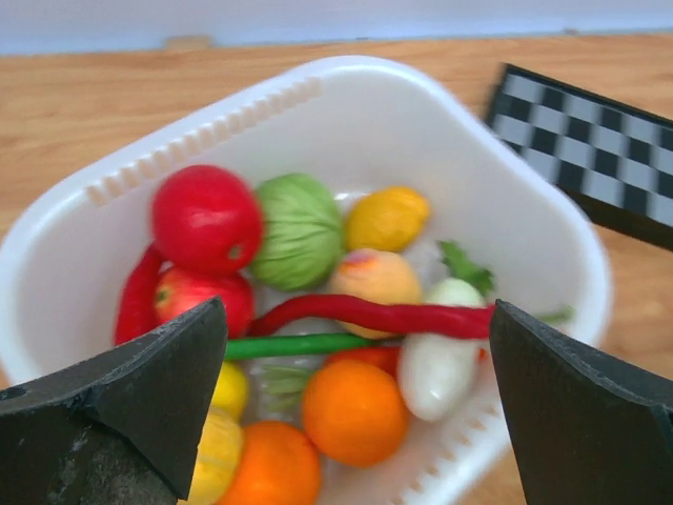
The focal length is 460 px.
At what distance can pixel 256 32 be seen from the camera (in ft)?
1.95

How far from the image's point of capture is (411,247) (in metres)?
0.45

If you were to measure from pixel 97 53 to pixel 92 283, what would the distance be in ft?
1.24

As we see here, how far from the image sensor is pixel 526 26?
2.094 feet

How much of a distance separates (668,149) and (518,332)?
51.6cm

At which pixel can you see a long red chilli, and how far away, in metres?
(371, 312), 0.336 metres

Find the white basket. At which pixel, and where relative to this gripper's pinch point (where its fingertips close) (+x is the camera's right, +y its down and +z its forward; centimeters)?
(351, 84), offset (0.6, -15.5, 22.2)

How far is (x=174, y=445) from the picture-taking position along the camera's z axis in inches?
4.30

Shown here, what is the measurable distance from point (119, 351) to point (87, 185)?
0.24 metres

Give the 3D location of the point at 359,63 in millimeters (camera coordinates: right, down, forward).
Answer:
(19, -151, 364)

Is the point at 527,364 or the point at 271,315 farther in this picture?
the point at 271,315

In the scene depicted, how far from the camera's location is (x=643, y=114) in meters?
0.52

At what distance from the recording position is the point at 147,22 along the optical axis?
0.56 meters

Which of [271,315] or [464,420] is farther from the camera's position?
[271,315]

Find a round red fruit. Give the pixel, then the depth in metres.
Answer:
(205,218), 0.295 metres

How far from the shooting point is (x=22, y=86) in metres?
0.53

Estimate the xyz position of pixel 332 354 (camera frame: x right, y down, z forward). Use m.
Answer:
(-0.002, 0.083, 0.372)

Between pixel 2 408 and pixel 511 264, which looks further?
pixel 511 264

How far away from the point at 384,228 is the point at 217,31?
1.213ft

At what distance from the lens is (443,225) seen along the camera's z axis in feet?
1.41

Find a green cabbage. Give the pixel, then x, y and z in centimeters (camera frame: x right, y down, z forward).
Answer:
(301,228), at (-2.7, -1.8, 35.5)
